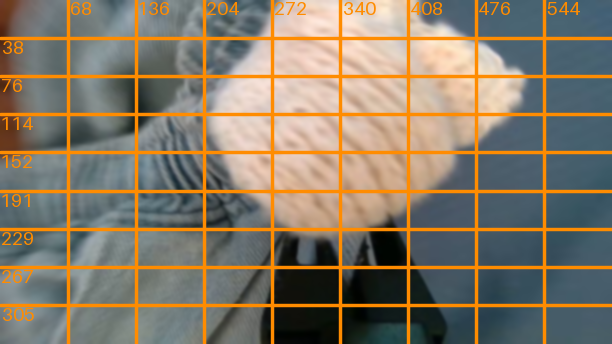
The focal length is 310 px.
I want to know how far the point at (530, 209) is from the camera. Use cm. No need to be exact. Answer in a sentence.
The picture puts the point at (530, 209) at a depth of 14 cm.
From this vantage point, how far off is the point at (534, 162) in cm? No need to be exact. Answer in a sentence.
The camera sees the point at (534, 162) at a depth of 14 cm.
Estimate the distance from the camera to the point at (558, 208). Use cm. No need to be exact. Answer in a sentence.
The camera sees the point at (558, 208) at a depth of 14 cm.
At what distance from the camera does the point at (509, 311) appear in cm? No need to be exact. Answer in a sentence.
The picture puts the point at (509, 311) at a depth of 14 cm.
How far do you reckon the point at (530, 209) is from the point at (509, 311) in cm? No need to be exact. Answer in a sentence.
The distance from the point at (530, 209) to the point at (509, 311) is 5 cm.
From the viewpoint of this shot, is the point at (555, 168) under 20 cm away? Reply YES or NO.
YES
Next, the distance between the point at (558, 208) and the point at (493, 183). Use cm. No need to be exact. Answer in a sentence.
The point at (558, 208) and the point at (493, 183) sit about 3 cm from each other.
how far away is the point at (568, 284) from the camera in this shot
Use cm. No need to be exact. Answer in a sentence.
The picture puts the point at (568, 284) at a depth of 14 cm.
